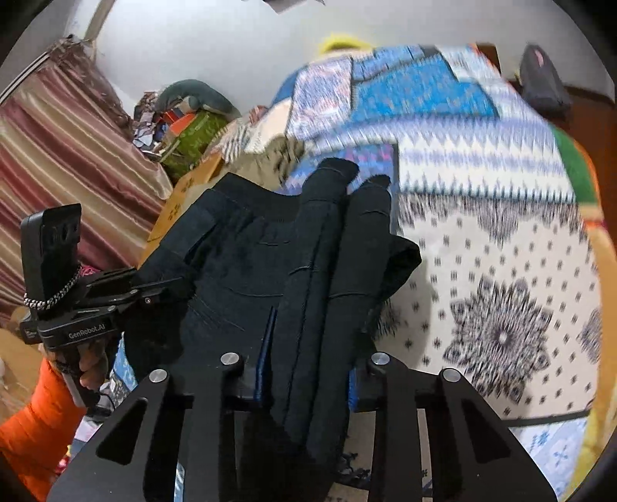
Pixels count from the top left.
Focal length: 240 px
Prompt: Does the gap between the lens and the point at x=493, y=314 exceed 0.08 meters?
Response: yes

Prompt: Is it the point at x=188, y=157 or the point at x=378, y=59 that's closer to the camera? Tell me briefly.
Response: Should be the point at x=378, y=59.

Prompt: Compare the depth of the point at x=178, y=85 and the point at x=474, y=189. Which is farther? Answer in a sentence.
Response: It would be the point at x=178, y=85.

Prompt: Estimate depth: the point at x=193, y=122. Roughly is fine. Answer in a sentence.
Response: The camera is 1.4 meters from the point at x=193, y=122.

Prompt: What is the Euclidean distance between the point at x=188, y=157 and the point at x=161, y=113? Roughly is fine. Tell me briefly.
Response: About 0.5 meters, straight-line.

Prompt: Let me know the depth of the point at x=161, y=113. Roughly is fine. Tell me briefly.
Response: Maybe 1.4 meters.

Prompt: How long would a straight line from the point at x=378, y=59 to the point at x=474, y=189 be? Roughly is fine. Tell me briefly.
Response: Best guess: 0.5 meters.

